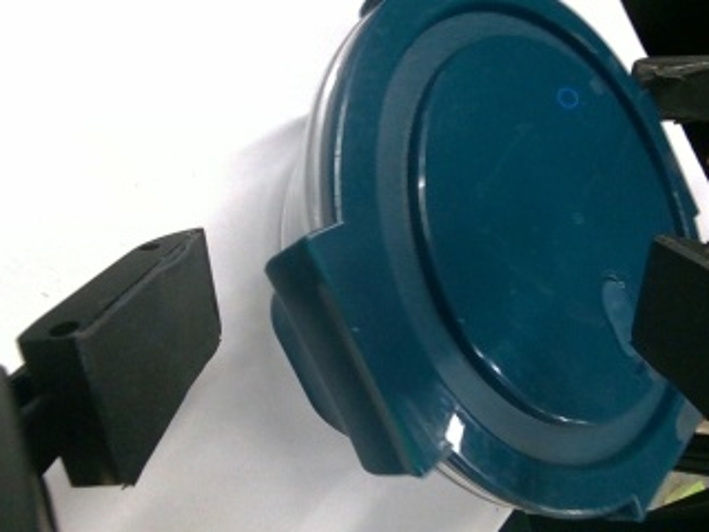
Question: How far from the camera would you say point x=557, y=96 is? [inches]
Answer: 5.2 in

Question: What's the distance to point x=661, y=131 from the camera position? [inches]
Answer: 6.3 in

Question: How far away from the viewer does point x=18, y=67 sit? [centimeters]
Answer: 13.3 cm

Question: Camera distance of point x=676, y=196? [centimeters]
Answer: 15.4 cm

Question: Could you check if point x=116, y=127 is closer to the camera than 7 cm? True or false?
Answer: False

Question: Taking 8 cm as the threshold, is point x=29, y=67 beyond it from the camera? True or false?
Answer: True

